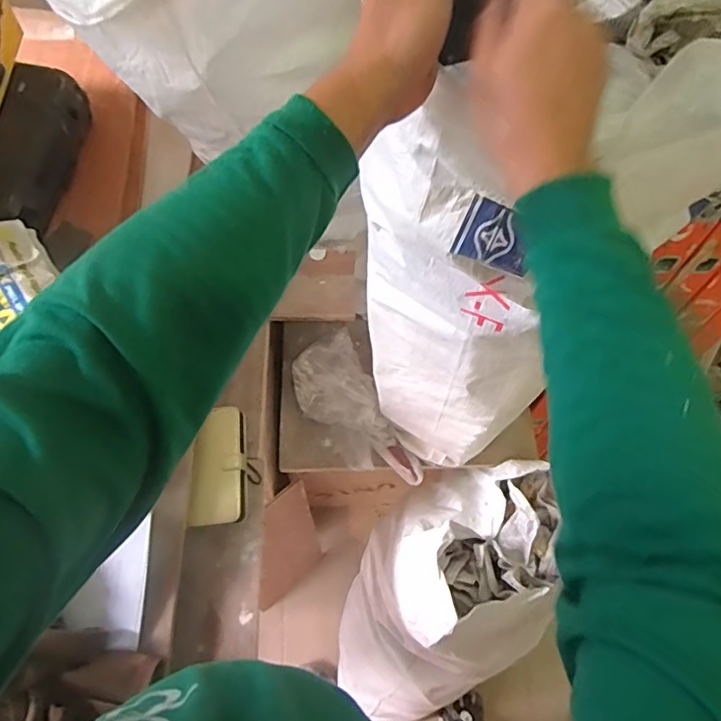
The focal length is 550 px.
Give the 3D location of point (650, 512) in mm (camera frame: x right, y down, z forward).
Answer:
(150, 79, 282)

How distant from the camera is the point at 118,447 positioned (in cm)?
27.9

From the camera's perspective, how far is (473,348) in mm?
644

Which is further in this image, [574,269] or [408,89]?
[408,89]

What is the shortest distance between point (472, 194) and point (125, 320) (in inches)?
11.89

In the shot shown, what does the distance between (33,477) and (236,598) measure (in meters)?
0.569

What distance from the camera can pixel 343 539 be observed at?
148.9 cm

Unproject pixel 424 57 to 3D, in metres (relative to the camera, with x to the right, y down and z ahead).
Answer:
(0.041, -0.190, 0.349)

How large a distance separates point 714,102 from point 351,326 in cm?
72.1

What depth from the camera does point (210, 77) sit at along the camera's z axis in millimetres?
603

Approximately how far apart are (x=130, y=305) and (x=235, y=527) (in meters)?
0.555

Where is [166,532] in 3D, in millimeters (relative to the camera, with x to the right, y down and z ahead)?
(-251, 223, 720)

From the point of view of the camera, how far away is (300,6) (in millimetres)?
638

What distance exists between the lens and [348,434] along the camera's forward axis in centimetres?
99.4

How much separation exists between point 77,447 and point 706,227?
0.740 m

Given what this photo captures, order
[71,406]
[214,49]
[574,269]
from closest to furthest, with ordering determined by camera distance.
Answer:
[71,406]
[574,269]
[214,49]

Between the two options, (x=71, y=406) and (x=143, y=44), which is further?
(x=143, y=44)

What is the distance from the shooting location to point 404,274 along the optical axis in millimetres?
631

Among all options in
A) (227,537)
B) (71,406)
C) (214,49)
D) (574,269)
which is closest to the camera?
(71,406)

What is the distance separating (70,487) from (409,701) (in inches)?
43.78

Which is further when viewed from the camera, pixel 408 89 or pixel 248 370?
pixel 248 370

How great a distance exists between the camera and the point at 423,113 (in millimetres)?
423

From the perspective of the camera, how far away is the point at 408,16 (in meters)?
0.337
